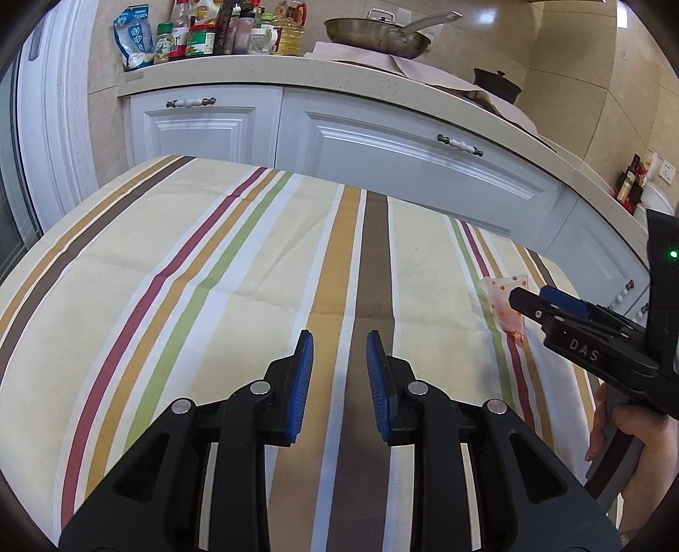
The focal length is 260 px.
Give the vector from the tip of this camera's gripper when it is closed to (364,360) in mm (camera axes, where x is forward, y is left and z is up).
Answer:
(37, -16, -23)

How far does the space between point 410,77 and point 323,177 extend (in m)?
0.306

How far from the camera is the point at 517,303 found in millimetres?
172

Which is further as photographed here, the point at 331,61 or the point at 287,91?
the point at 287,91

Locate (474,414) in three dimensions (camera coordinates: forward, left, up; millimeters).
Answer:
(69, -44, -46)

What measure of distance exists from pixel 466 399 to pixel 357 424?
83 millimetres

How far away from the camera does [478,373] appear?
173 mm

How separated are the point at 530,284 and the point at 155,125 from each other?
77.8 cm

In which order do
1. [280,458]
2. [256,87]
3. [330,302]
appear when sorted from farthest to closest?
[256,87] > [330,302] > [280,458]

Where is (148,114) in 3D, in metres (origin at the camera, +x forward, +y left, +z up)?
(0.391, 0.440, 0.366)

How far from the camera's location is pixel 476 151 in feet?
1.583

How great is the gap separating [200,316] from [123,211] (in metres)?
0.201

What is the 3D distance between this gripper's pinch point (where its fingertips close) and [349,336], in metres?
0.050

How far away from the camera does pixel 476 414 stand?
6.9 cm

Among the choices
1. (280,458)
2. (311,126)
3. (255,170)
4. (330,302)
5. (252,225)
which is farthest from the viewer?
(311,126)

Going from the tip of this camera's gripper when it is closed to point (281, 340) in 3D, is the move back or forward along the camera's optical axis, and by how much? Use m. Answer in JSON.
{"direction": "forward", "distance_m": 0.035}

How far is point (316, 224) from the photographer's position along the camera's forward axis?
271 millimetres

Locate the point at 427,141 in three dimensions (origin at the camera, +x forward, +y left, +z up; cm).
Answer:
(49.6, -18.8, 29.0)

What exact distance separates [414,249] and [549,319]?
0.545 ft

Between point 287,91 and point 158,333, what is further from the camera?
point 287,91

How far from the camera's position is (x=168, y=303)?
16.3cm

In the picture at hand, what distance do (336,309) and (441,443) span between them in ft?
0.477

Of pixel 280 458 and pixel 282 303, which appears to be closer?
pixel 280 458

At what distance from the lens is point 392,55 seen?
0.494 m

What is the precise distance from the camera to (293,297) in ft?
0.639

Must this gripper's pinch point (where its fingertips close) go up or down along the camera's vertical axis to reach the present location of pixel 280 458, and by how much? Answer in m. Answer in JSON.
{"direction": "down", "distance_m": 0.063}

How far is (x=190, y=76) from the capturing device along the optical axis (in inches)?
13.85
